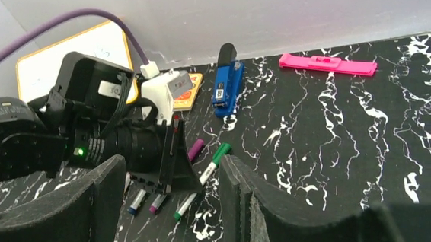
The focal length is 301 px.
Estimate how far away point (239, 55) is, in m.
0.642
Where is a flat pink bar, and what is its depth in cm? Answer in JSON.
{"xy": [329, 64], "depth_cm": 50.8}
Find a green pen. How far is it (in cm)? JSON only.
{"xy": [206, 172], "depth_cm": 45.7}
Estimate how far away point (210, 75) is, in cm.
63.5
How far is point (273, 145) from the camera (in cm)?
44.9
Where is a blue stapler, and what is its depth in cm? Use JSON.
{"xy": [225, 81], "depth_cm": 53.3}
